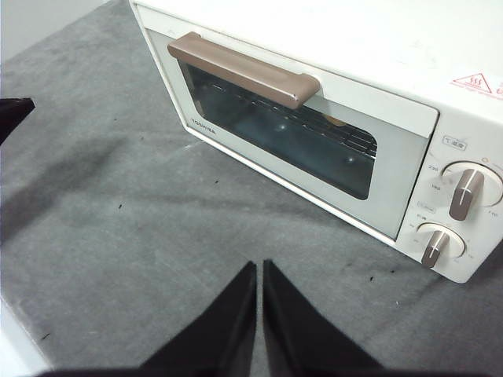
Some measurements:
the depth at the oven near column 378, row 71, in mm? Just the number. 223
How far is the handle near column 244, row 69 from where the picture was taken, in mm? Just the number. 269
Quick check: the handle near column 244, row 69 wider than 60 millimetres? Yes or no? no
